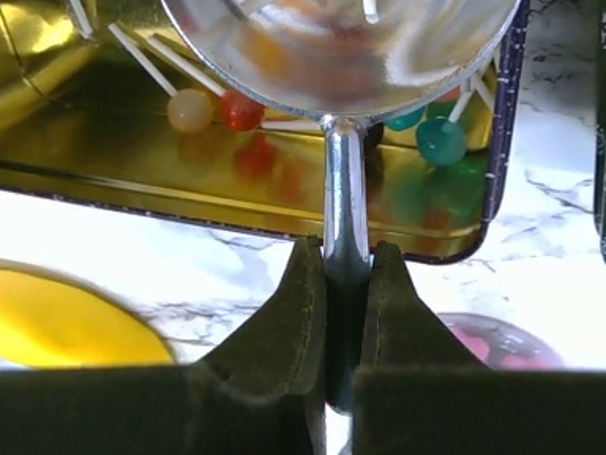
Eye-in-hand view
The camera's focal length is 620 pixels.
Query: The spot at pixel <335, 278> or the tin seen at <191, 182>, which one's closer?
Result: the spot at pixel <335, 278>
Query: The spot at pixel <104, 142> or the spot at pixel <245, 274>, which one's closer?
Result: the spot at pixel <104, 142>
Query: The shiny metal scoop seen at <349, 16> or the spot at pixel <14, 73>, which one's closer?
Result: the shiny metal scoop seen at <349, 16>
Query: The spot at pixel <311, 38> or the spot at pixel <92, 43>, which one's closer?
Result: the spot at pixel <311, 38>
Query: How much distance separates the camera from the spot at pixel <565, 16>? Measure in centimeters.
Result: 14.2 cm
